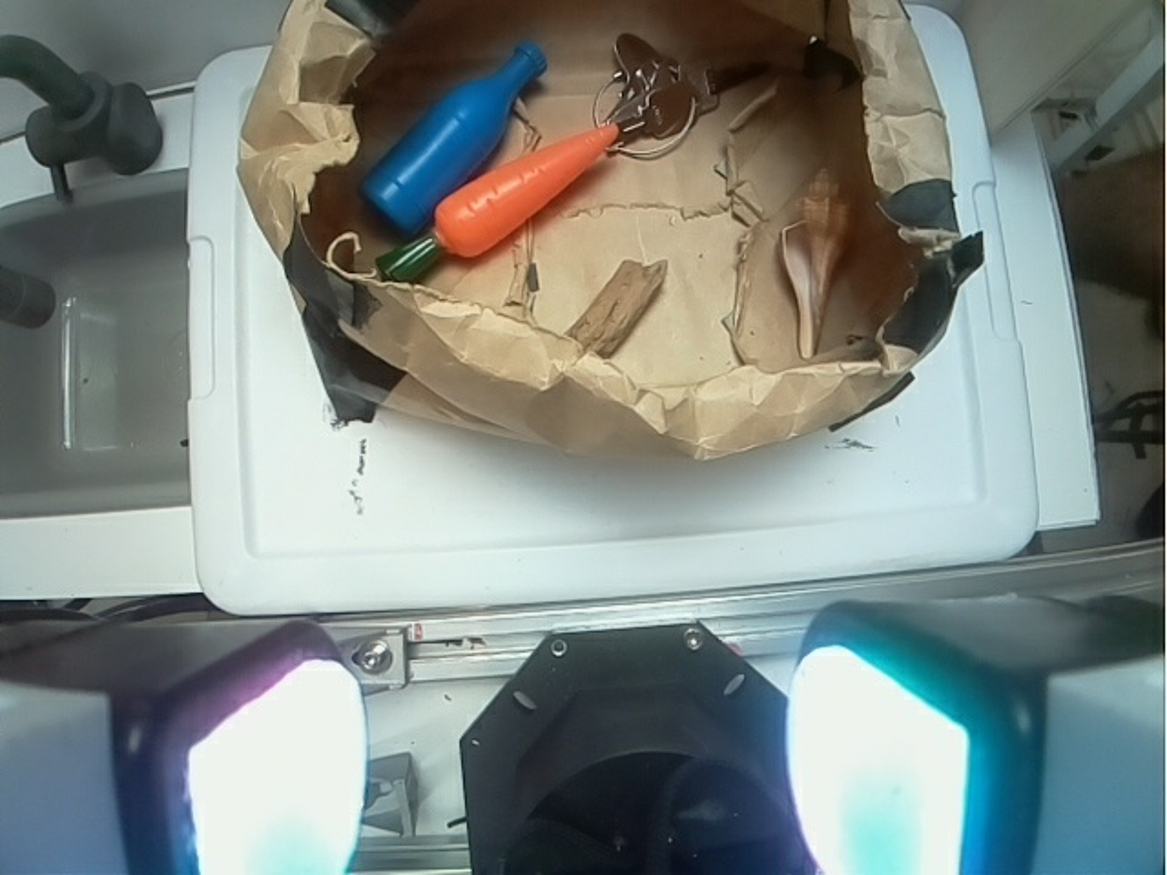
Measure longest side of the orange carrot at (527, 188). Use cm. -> That's around 10.0 cm.
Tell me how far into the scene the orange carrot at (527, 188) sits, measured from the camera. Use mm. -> It's 276 mm away.
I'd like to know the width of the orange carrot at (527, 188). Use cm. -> About 2.7 cm across.
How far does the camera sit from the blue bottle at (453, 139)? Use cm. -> I'd estimate 27.3 cm.
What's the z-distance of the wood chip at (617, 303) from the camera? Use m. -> Approximately 0.297 m.
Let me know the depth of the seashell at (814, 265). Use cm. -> 28.5 cm, roughly.
